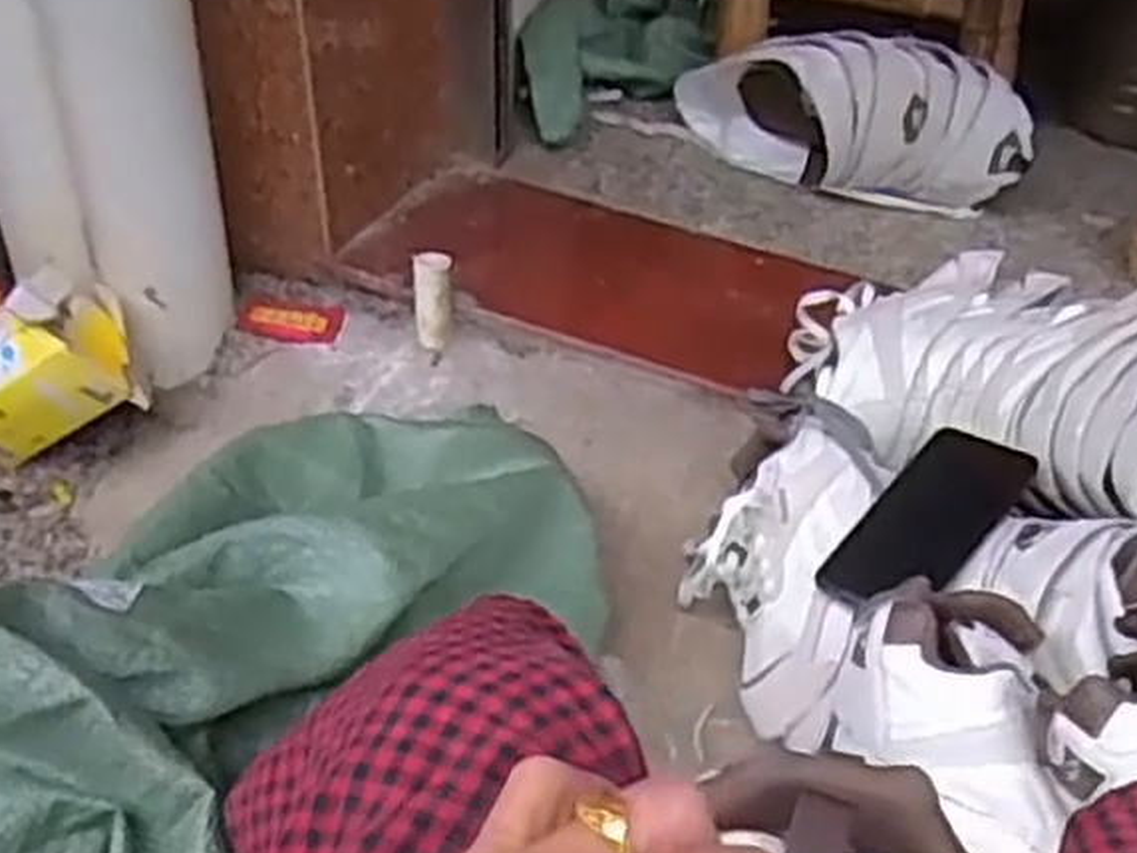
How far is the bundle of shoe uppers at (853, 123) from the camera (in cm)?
126.9
